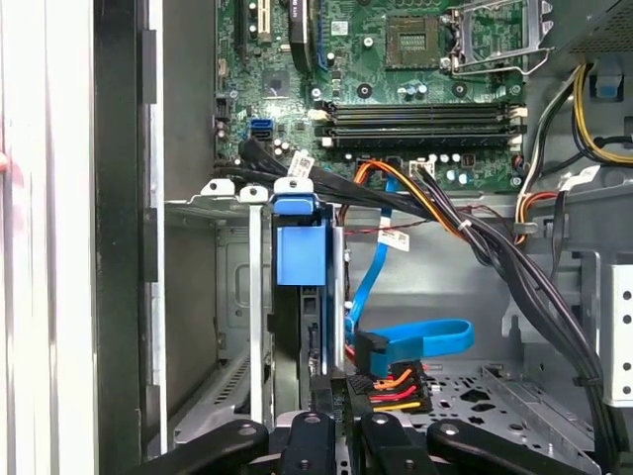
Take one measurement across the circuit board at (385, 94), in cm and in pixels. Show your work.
Physical size: about 24.5 cm
Opposite edges: (217, 91), (523, 97)
Size in the image = sqrt((523 - 217)^2 + (97 - 91)^2) = 306 px
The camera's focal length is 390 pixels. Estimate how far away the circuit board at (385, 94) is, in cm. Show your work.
Depth = focal length * physical size / size in the image = 390 * 24.5 / 306 = 31.2 cm
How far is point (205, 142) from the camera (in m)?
0.29
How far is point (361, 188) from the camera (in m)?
0.25
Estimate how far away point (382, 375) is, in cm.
12.8
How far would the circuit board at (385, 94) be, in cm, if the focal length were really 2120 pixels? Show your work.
Depth = focal length * physical size / size in the image = 2120 * 24.5 / 306 = 169.7 cm
